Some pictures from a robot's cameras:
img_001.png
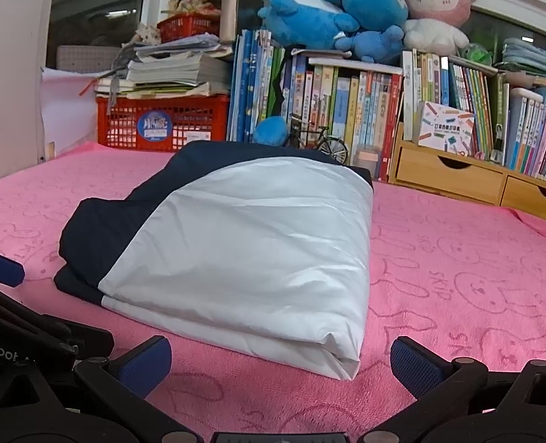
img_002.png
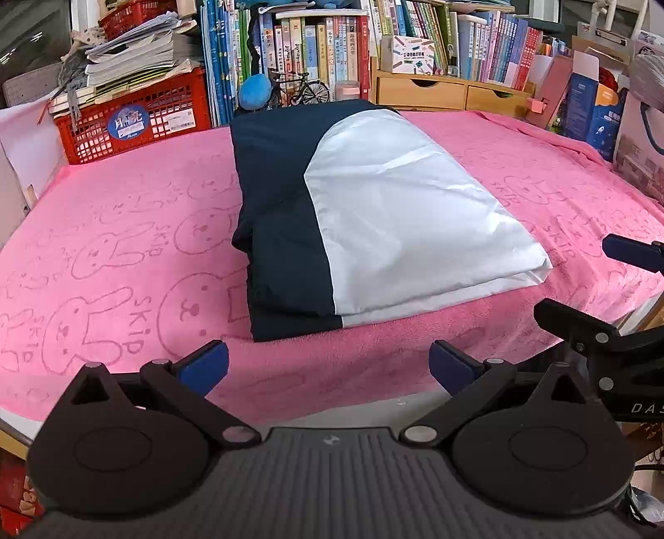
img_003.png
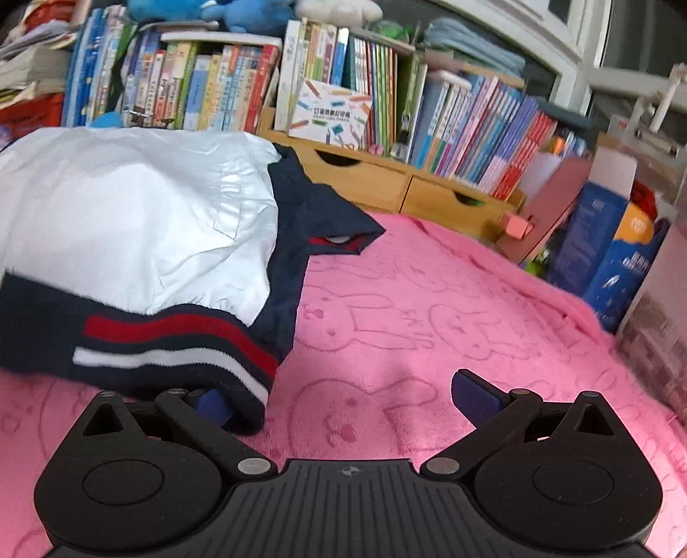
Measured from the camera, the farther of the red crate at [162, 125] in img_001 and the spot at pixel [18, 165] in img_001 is the red crate at [162, 125] in img_001.
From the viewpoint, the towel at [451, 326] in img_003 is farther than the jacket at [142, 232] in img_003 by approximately 4.4 in.
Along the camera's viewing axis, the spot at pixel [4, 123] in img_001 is 20.4 in out.
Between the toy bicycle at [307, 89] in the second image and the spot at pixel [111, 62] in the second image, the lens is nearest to the spot at pixel [111, 62] in the second image.
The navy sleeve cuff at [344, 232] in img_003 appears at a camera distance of 12.6 in.
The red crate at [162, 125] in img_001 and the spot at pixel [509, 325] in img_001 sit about 29.3 in from each other.
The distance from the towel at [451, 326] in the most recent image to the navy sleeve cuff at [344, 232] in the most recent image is 5.5 in.
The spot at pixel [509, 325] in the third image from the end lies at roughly 9.1 in from the camera.
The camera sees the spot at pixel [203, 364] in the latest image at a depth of 5.0 in.
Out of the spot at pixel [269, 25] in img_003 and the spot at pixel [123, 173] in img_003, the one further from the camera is the spot at pixel [269, 25] in img_003.
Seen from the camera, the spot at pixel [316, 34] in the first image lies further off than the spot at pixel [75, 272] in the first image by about 16.1 in.
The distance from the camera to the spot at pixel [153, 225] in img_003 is 6.1 in.
